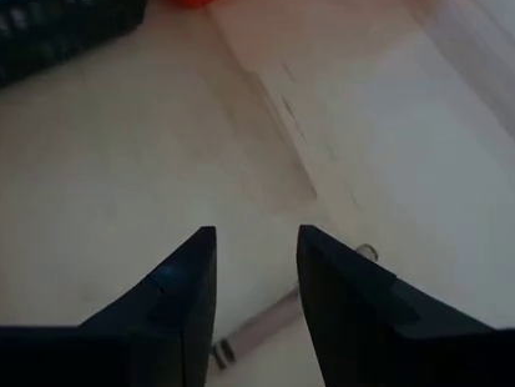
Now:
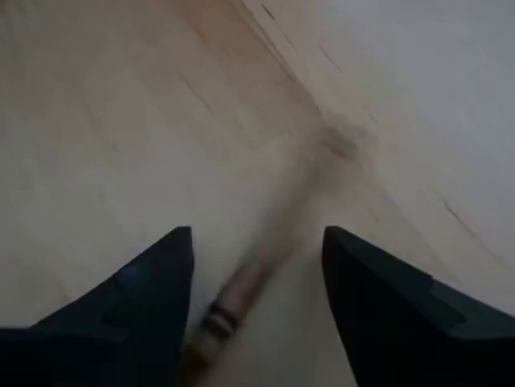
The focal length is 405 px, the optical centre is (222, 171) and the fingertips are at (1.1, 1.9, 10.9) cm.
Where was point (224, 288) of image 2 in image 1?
[233, 333]
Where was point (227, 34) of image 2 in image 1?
[254, 121]
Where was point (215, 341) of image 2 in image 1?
[217, 367]
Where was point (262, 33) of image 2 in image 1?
[280, 123]
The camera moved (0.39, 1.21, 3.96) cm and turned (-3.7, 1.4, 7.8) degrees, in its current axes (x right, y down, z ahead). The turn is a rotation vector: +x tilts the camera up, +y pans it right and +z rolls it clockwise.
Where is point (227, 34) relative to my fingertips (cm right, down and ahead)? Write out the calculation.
Match in image 1: (254, 121)
Lens distortion: small
Corrected for the turn = (254, 121) rotated by (3.7, -1.4, -7.8) degrees = (235, 91)
Parallax in y = 91 - 34 = 57 px
Pixels from centre = 91 - 171 = -80 px
Depth = (focal length * move down - pixels from centre * move ahead) / parallax = (405 * 1.21 - (-80) * 3.96) / 57 = (490.05 - (-316.8)) / 57 = 806.85 / 57 = 14.2 cm
Right of the camera = (x - centre x) * depth / focal length = (227 - 222) * 14.2 / 405 = 0.2 cm
Down from the camera = (y - centre y) * depth / focal length = (34 - 171) * 14.2 / 405 = -4.8 cm
From the fingertips = (right, down, depth) - fingertips = (0.2, -4.8, 14.2) - (1.1, 1.9, 10.9) = (-0.9, -6.7, 3.3) cm
Between the fingers? no
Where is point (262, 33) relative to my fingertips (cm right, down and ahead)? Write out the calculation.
Match in image 1: (280, 123)
Lens distortion: small
Corrected for the turn = (280, 123) rotated by (3.7, -1.4, -7.8) degrees = (262, 90)
Parallax in y = 90 - 33 = 57 px
Pixels from centre = 90 - 171 = -81 px
Depth = (focal length * move down - pixels from centre * move ahead) / parallax = (405 * 1.21 - (-81) * 3.96) / 57 = (490.05 - (-320.76)) / 57 = 810.81 / 57 = 14.2 cm
Right of the camera = (x - centre x) * depth / focal length = (262 - 222) * 14.2 / 405 = 1.4 cm
Down from the camera = (y - centre y) * depth / focal length = (33 - 171) * 14.2 / 405 = -4.8 cm
From the fingertips = (right, down, depth) - fingertips = (1.4, -4.8, 14.2) - (1.1, 1.9, 10.9) = (0.3, -6.7, 3.3) cm
Between the fingers? no
